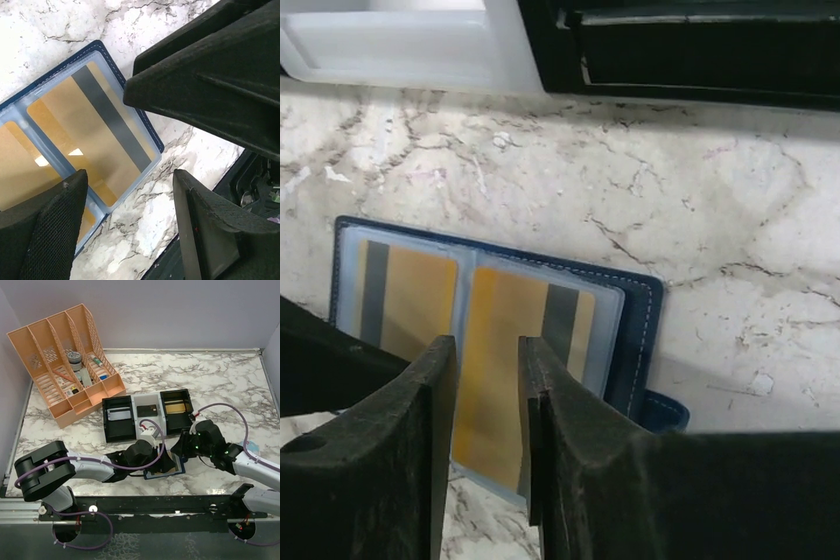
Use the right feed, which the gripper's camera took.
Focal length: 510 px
* **pixel (x=621, y=372) vs the marble counter at (x=808, y=222) nearer camera:** The marble counter at (x=808, y=222)
* **the marble counter at (x=808, y=222) ↔ the navy card holder at (x=639, y=321) distance:** 6 centimetres
* **dist pixel (x=280, y=385) to pixel (x=770, y=333):** 18 centimetres
* **the navy card holder at (x=639, y=321) distance from viewpoint:** 18 centimetres
* **measured depth of pixel (x=596, y=367):** 18 centimetres
* **deeper object, pixel (x=333, y=87) vs pixel (x=280, y=385):** Pixel (x=333, y=87)
